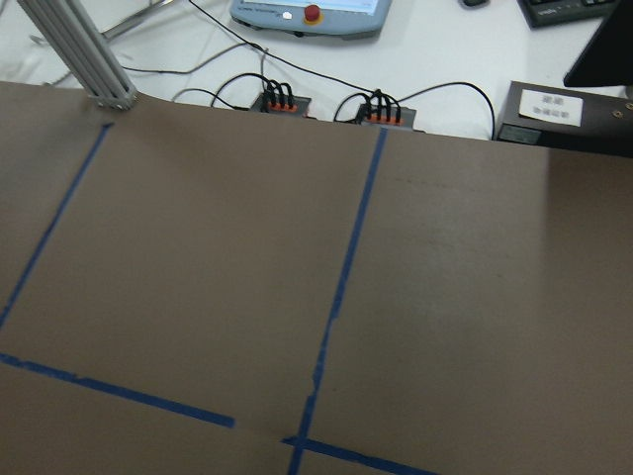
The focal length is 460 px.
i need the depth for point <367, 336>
0.465 meters
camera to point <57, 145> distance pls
0.535 meters
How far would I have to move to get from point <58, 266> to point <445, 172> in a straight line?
0.437 meters
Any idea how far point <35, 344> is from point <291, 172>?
0.321 meters
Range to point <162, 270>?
0.488 meters
